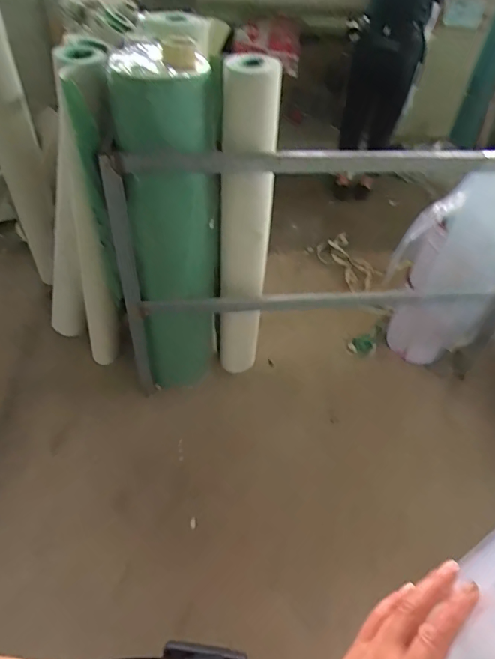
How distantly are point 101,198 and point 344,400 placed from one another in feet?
4.601

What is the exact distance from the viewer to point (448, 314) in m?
1.886

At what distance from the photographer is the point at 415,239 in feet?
5.923

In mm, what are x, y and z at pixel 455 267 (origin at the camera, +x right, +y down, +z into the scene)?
(825, -245, 1724)

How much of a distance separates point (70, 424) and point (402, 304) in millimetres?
1493

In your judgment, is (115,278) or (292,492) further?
(292,492)

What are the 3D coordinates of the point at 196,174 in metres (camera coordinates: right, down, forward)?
(-0.143, -0.438, 1.230)

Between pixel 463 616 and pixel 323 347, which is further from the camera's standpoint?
pixel 323 347

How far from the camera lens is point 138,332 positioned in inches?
60.71

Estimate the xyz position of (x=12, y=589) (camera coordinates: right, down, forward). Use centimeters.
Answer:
(-78.3, 86.7, 144.8)

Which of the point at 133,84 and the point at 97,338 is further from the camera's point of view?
the point at 97,338

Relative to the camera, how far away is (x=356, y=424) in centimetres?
202.3

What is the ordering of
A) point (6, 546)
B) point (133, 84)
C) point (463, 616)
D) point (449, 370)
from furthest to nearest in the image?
point (449, 370), point (6, 546), point (133, 84), point (463, 616)

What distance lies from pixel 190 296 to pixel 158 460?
0.627 metres

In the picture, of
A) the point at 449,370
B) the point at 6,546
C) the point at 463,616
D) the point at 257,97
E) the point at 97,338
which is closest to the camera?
the point at 463,616

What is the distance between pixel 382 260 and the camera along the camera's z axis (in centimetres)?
281.0

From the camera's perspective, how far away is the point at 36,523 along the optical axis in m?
1.551

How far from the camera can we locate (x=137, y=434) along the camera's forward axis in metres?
1.702

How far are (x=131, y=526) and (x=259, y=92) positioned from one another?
141.4 centimetres

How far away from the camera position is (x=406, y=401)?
6.623 ft

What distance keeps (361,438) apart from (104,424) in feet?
3.701

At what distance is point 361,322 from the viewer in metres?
2.058

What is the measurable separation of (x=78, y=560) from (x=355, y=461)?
3.906 feet
